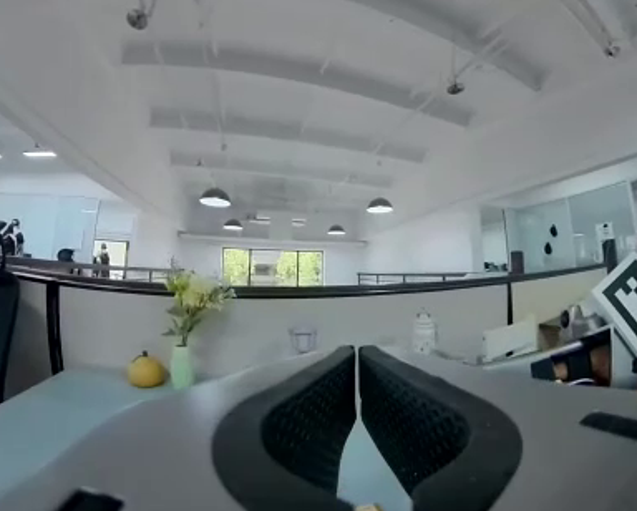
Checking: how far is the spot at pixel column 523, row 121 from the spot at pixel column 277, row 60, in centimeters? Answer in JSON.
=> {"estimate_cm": 379.4}
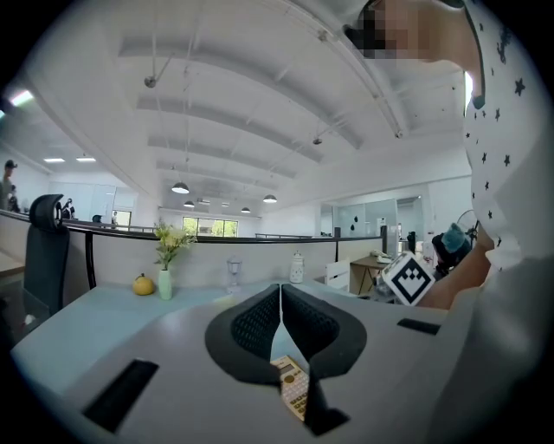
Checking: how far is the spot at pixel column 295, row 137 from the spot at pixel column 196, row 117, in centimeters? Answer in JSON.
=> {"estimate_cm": 265.7}
